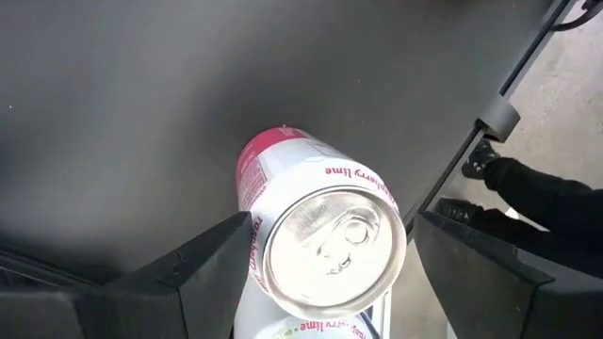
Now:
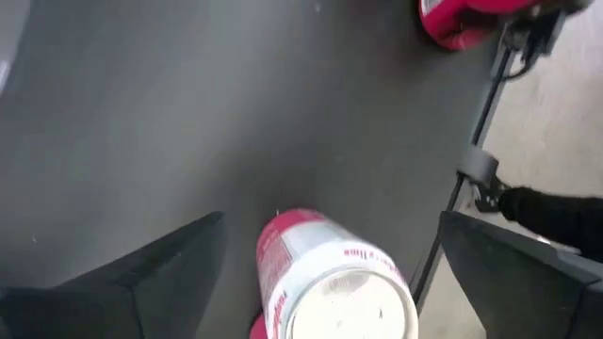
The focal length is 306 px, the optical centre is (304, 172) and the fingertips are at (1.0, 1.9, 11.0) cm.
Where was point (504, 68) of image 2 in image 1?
[559, 15]
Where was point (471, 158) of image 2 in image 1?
[495, 109]
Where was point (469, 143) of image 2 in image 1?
[497, 93]
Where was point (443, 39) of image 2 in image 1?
out of view
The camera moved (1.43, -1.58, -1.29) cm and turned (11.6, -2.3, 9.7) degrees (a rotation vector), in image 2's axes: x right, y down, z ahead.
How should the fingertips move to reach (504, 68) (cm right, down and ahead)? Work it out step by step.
Same point in image 1: (559, 15)
Lens distortion: small
Corrected for the turn = (559, 15) rotated by (-11.6, 2.3, -9.7) degrees = (532, 45)
Disparity in x = 532 - 504 = 28 px
Pixels from centre = 532 - 304 = 228 px
Depth = (focal length * move right - pixels from centre * move ahead) / disparity = (306 * 1.43 - 228 * (-1.29)) / 28 = (437.58 - (-294.12)) / 28 = 731.7 / 28 = 26.1 cm
Right of the camera ≈ 17.3 cm
Down from the camera ≈ -9.0 cm
Offset = (right, down, depth) - fingertips = (17.3, -9.0, 26.1) - (1.0, 1.9, 11.0) = (16.3, -10.9, 15.1) cm
Between the fingers? no
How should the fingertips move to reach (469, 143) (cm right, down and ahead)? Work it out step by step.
Same point in image 1: (497, 93)
Lens distortion: small
Corrected for the turn = (497, 93) rotated by (-11.6, 2.3, -9.7) degrees = (495, 124)
Disparity in x = 495 - 469 = 26 px
Pixels from centre = 495 - 304 = 191 px
Depth = (focal length * move right - pixels from centre * move ahead) / disparity = (306 * 1.43 - 191 * (-1.29)) / 26 = (437.58 - (-246.39)) / 26 = 683.97 / 26 = 26.3 cm
Right of the camera = (x - centre x) * depth / focal length = (469 - 304) * 26.3 / 306 = 14.2 cm
Down from the camera = (y - centre y) * depth / focal length = (143 - 172) * 26.3 / 306 = -2.5 cm
Offset = (right, down, depth) - fingertips = (14.2, -2.5, 26.3) - (1.0, 1.9, 11.0) = (13.2, -4.4, 15.3) cm
Between the fingers? no
